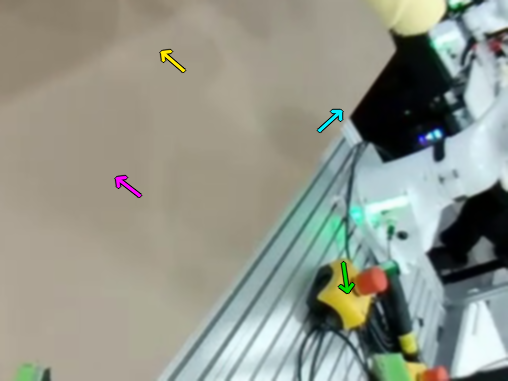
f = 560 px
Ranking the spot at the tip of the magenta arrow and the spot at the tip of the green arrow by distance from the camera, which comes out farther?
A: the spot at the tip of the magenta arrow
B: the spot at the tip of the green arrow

B

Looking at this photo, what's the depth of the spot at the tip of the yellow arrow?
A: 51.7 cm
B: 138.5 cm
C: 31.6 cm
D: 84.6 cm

A

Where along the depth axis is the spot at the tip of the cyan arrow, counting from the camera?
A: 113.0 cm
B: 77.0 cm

B

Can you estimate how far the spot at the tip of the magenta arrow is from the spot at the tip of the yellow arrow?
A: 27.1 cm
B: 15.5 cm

B

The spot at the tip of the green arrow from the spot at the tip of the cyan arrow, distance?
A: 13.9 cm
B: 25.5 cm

B

